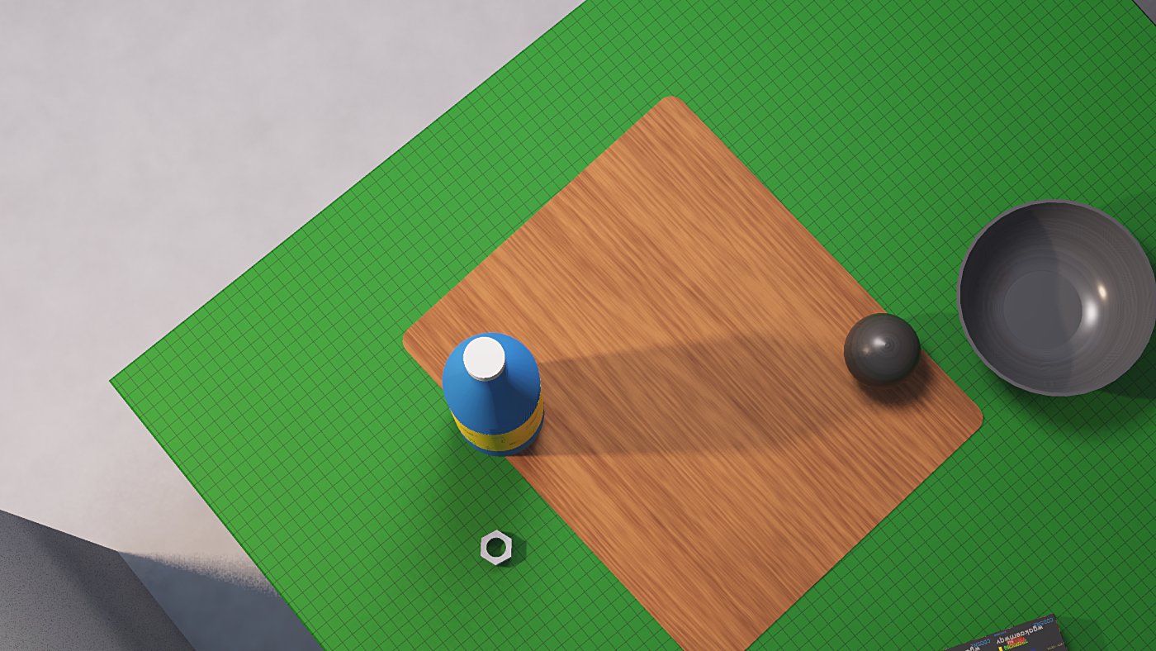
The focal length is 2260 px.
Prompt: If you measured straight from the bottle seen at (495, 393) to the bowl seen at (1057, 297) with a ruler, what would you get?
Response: 2 feet

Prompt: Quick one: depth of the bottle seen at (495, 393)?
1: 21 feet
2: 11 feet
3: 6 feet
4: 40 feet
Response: 3

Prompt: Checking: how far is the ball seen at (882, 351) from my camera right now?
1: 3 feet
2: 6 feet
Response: 2

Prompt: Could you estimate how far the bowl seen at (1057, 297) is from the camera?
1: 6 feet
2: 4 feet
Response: 1

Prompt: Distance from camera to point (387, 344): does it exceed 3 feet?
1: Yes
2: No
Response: 1

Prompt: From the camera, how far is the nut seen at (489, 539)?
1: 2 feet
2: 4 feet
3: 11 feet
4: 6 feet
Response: 4

